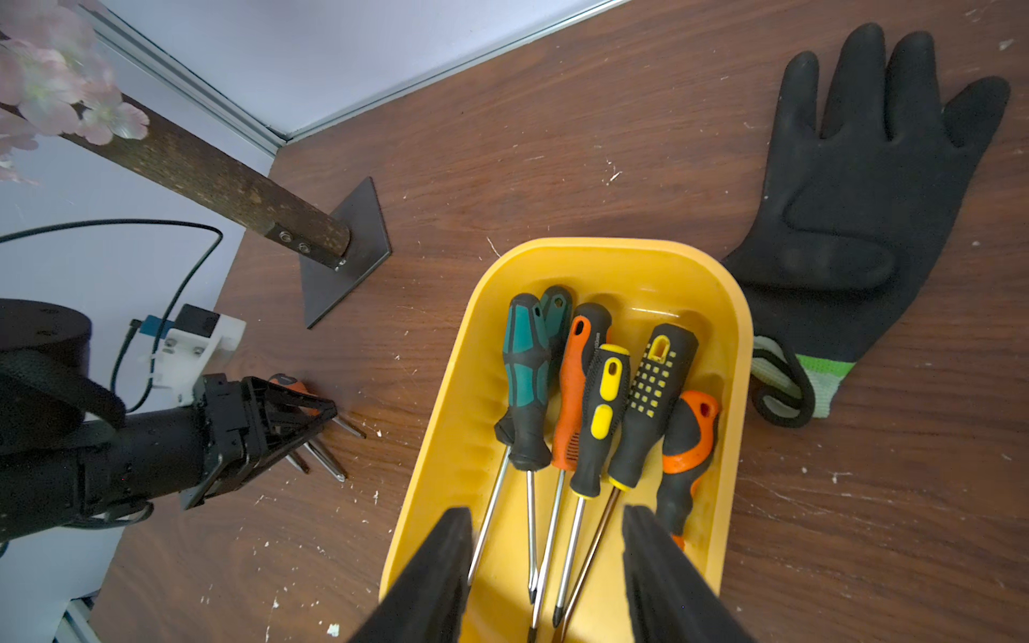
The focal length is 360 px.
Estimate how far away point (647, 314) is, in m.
0.248
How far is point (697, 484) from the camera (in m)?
0.194
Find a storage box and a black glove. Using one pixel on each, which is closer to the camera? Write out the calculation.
Storage box: pixel (640, 278), depth ≈ 22.0 cm
Black glove: pixel (863, 222), depth ≈ 19.8 cm
Depths: 19.8 < 22.0
Answer: black glove
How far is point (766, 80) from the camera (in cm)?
26.8
